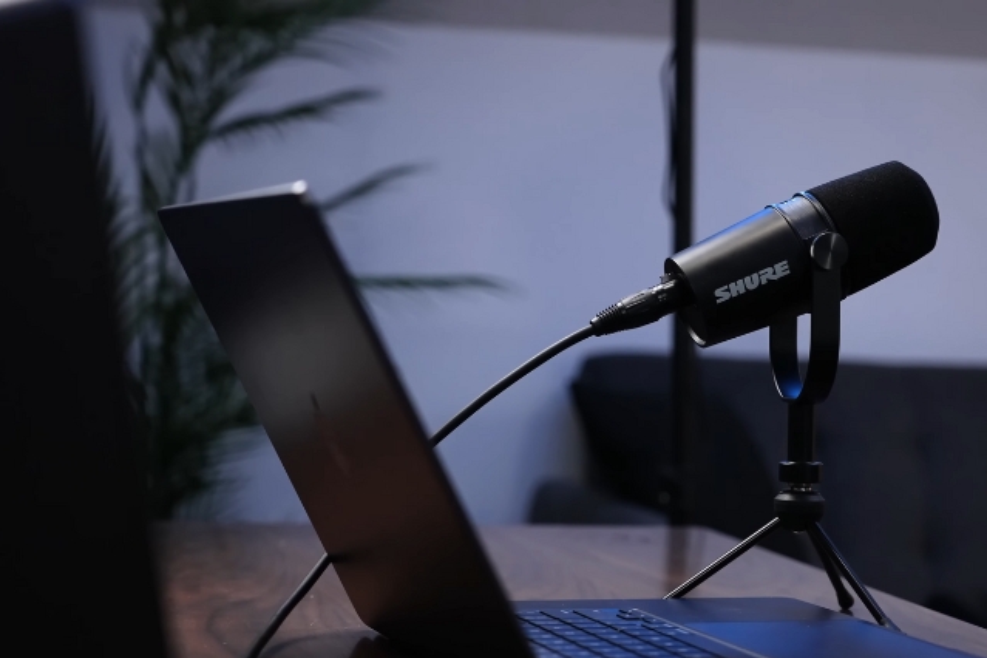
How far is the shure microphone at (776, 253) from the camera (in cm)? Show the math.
Opposite edges: (594, 333), (934, 196)
Actual size across the line of sight ≈ 23.5 cm
Size in pixels = √((934 - 594)² + (333 - 196)²) = 367 px
Focal length ≈ 1240 px
Distance = focal length × actual size / size in pixels = 1240 × 23.5 / 367 = 79.4 cm
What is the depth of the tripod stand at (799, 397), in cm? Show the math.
Opposite edges: (839, 234), (667, 597)
Actual size across the line of sight ≈ 27.0 cm
Size in pixels = √((839 - 667)² + (597 - 234)²) = 402 px
Distance = focal length × actual size / size in pixels = 1240 × 27.0 / 402 = 83.3 cm
